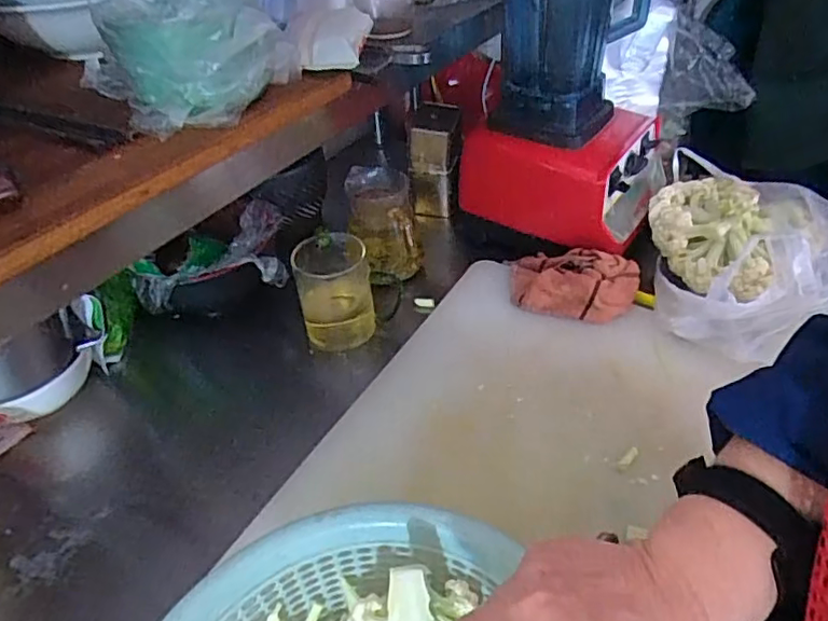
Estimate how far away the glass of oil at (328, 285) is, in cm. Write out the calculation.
Edge pixels: (323, 233), (348, 350)
Actual span ≈ 13.8 cm
Span in the image = √((348 - 323)² + (350 - 233)²) = 120 px
Focal length ≈ 610 px
Depth = focal length × actual span / span in the image = 610 × 13.8 / 120 = 70.2 cm
